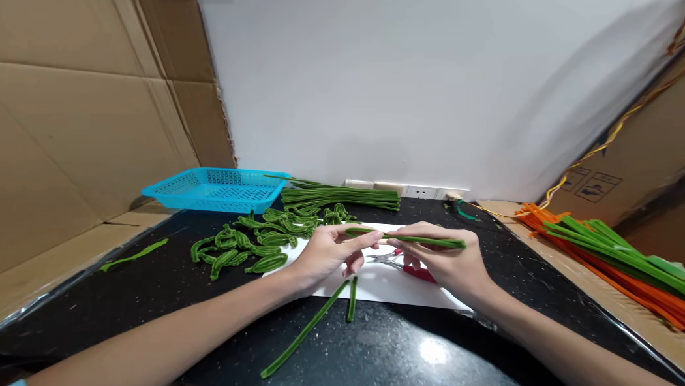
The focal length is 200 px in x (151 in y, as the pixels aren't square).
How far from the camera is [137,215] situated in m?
0.44

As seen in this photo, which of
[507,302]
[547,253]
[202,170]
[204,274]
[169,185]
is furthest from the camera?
[202,170]

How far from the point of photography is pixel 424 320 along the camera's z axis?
262 millimetres

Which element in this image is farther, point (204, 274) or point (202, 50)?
point (202, 50)

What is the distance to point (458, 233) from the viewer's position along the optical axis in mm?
248

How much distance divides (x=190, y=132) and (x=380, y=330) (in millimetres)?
666

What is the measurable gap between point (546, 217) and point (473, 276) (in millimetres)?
362

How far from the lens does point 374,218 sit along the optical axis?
1.591 feet

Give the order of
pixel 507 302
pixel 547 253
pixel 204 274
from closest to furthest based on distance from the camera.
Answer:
pixel 507 302 < pixel 204 274 < pixel 547 253

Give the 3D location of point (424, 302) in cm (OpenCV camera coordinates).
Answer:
(11.2, 19.7, 28.4)

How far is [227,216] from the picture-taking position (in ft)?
1.50

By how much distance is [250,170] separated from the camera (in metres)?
0.59

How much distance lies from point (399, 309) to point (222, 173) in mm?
598

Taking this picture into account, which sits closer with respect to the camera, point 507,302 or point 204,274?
point 507,302

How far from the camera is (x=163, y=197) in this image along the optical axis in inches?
17.86

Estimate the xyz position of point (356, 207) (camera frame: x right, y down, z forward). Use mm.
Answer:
(36, 49, 518)

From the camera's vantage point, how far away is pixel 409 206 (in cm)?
54.9

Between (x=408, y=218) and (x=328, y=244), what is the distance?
29.8 centimetres

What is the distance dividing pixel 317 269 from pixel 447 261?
0.15m

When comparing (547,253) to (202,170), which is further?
(202,170)

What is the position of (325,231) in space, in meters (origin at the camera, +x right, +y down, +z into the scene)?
(-0.024, 0.071, 0.285)

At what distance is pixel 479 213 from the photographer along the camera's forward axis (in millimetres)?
531

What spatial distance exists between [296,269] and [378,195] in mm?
346
